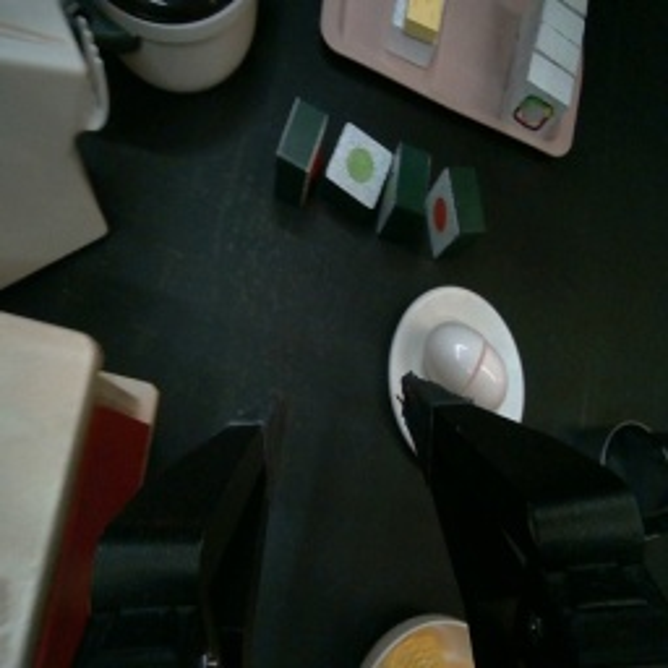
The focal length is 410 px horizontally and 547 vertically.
**Which of the two, the spot at (510, 24) or the spot at (288, 614), is further from the camera?**
spot at (510, 24)

**depth from camera for the spot at (379, 92)
In meters, please. Number only.**
0.330

**How far is it from the spot at (61, 301) over to the spot at (121, 366) in meters? Number only.**
0.051

**Next, the distance between the spot at (395, 197) and the spot at (32, 450). In meters, please. Number only.**
0.228

**How far away does the spot at (121, 366) sit from the point where this was shot in meters? Number only.**
0.263

**Depth reading at the spot at (32, 450) in meters? Number only.**
0.137

**Work out how far the spot at (61, 301) is from the camera's viewpoint. In meters, please. Number only.**
0.263

